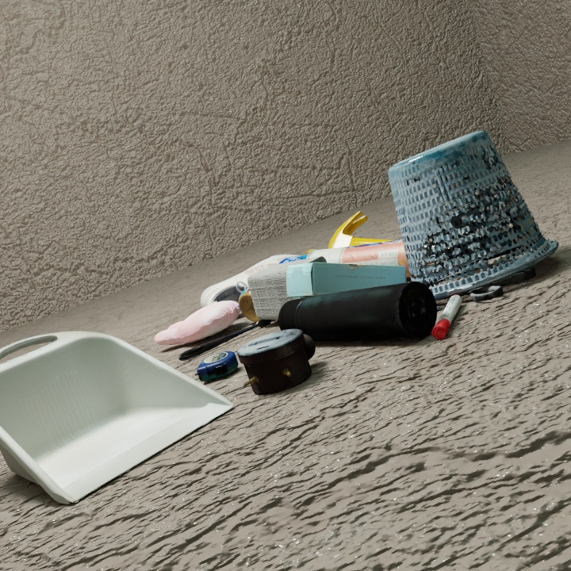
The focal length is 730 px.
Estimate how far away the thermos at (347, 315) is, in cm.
95.7
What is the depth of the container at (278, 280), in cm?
121.5
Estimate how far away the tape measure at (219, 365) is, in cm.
99.9
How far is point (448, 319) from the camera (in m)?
0.889
